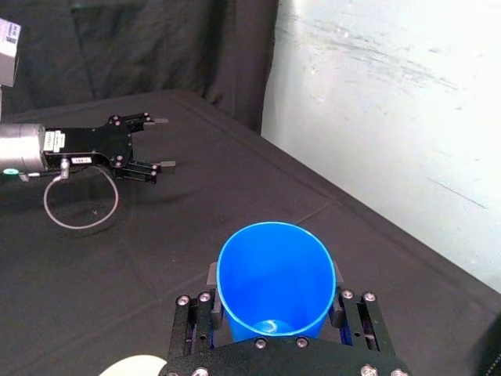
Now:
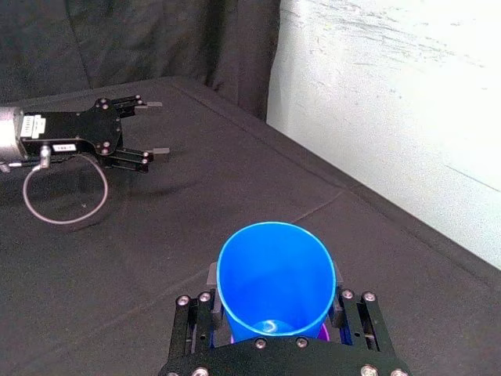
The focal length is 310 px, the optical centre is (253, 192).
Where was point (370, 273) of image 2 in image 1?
[354, 275]
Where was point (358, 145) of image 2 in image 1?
[347, 157]
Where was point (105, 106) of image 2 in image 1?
[117, 123]
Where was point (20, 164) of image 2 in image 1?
[39, 174]
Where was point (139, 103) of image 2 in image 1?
[147, 119]
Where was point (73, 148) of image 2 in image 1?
[89, 161]
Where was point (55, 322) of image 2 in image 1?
[74, 316]
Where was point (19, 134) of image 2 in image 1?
[43, 148]
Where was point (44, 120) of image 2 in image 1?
[63, 135]
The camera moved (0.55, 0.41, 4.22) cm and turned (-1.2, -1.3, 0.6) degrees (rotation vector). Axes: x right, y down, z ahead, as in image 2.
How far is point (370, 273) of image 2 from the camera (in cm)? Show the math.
In image 1: (354, 275)
Lens distortion: small
Corrected for the turn = (354, 275) rotated by (1.2, 1.3, -0.6) degrees = (362, 268)
Parallax in x = 362 − 370 = -8 px, too small to triangulate
Depth by eye ≈ 34.2 cm
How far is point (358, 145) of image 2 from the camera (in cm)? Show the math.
In image 1: (347, 157)
Lens distortion: small
Corrected for the turn = (347, 157) rotated by (1.2, 1.3, -0.6) degrees = (355, 149)
Parallax in y = 149 − 145 = 4 px, too small to triangulate
Depth by eye ≈ 78.0 cm
